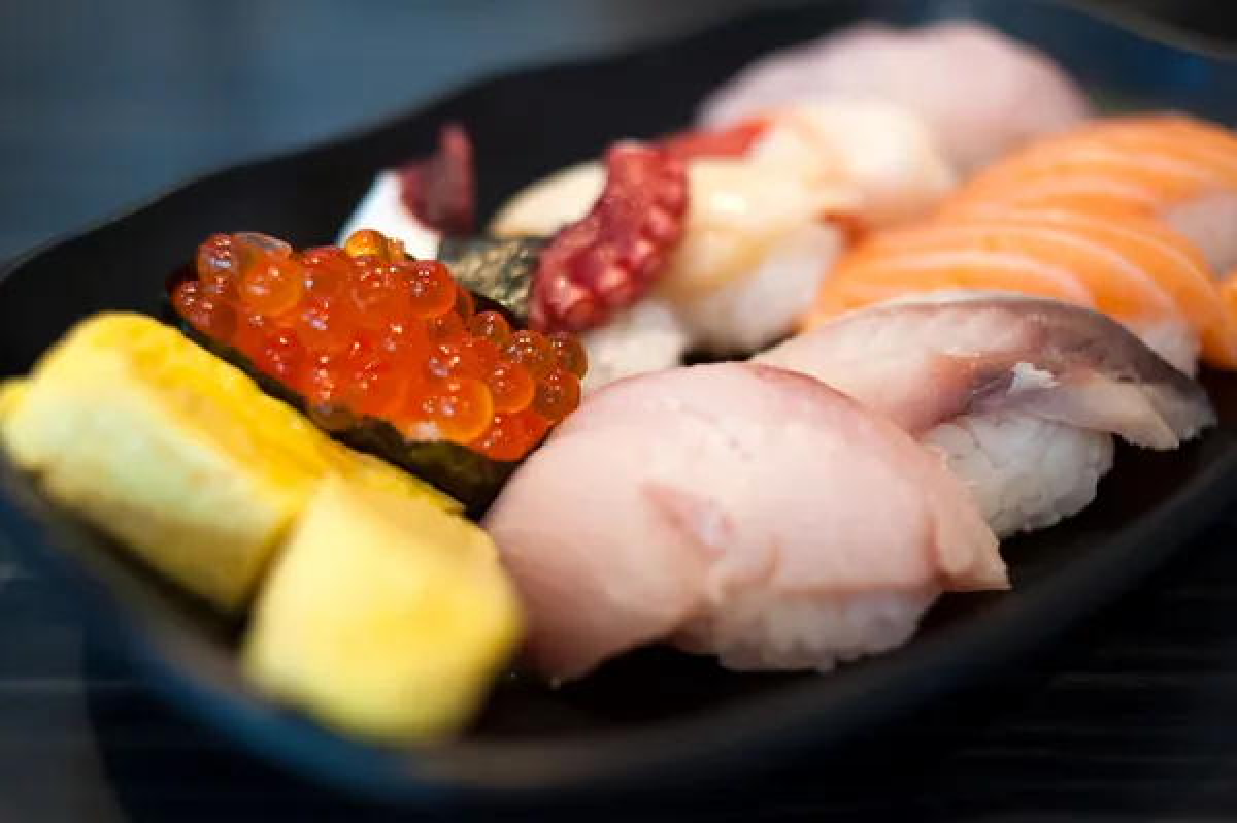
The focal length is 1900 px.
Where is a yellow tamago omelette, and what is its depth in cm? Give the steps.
Pixel: (382, 617)
Edges: (254, 611), (522, 623)
Span in the image = √((522 - 254)² + (623 - 611)²) = 268 px
Physical span ≈ 2.8 cm
Depth = focal length · physical span / span in the image = 1900 · 2.8 / 268 = 19.9 cm
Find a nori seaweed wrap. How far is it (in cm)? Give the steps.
Pixel: (475, 376)
Edges: (170, 281), (574, 405)
Span in the image = √((574 - 170)² + (405 - 281)²) = 423 px
Physical span ≈ 5.4 cm
Depth = focal length · physical span / span in the image = 1900 · 5.4 / 423 = 24.3 cm
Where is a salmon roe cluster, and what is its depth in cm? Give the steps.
Pixel: (382, 341)
Edges: (196, 271), (572, 407)
Span in the image = √((572 - 196)² + (407 - 271)²) = 400 px
Physical span ≈ 5.0 cm
Depth = focal length · physical span / span in the image = 1900 · 5.0 / 400 = 23.8 cm
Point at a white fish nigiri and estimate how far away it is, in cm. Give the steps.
Pixel: (734, 524)
Edges: (487, 524), (990, 533)
Span in the image = √((990 - 487)² + (533 - 524)²) = 503 px
Physical span ≈ 6.0 cm
Depth = focal length · physical span / span in the image = 1900 · 6.0 / 503 = 22.7 cm
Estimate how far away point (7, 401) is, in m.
0.223
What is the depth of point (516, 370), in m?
0.242
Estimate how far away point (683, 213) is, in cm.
30.2
